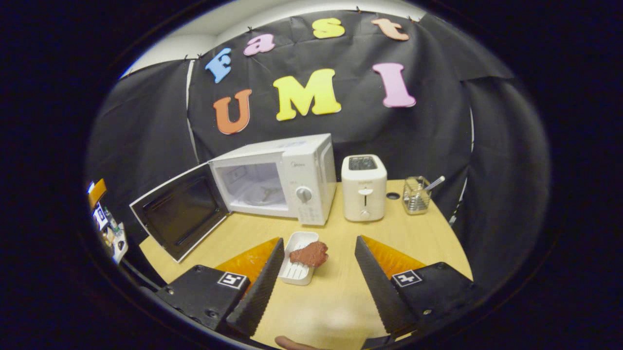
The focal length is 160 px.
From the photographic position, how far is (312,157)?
0.347 m

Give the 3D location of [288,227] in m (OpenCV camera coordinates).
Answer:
(-0.076, 0.171, 0.454)

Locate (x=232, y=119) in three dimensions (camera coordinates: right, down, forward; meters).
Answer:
(-0.504, -0.421, 0.823)

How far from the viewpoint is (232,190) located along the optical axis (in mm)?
568

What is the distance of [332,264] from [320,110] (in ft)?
2.440

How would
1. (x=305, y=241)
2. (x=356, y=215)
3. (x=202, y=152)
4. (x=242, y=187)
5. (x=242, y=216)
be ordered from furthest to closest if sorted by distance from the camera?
(x=202, y=152) → (x=242, y=187) → (x=242, y=216) → (x=356, y=215) → (x=305, y=241)

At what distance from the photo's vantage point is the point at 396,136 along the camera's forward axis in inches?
25.61

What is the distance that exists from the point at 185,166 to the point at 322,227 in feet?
3.531

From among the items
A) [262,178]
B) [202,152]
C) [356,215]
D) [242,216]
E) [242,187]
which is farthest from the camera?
[202,152]

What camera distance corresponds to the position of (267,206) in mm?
509

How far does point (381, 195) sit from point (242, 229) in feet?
1.476

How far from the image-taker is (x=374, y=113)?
0.638 m

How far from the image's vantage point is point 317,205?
15.85 inches

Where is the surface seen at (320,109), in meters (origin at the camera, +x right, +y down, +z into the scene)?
(0.035, -0.399, 0.720)

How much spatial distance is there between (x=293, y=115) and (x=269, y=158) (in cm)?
50.0

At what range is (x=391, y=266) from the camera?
0.081 m

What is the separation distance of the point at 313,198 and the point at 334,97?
593 millimetres

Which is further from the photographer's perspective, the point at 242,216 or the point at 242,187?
the point at 242,187

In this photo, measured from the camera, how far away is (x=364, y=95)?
0.617 m

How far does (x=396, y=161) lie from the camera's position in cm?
69.5

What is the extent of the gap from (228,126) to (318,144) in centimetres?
75.1

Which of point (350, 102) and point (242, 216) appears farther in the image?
point (350, 102)

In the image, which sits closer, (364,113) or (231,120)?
(364,113)
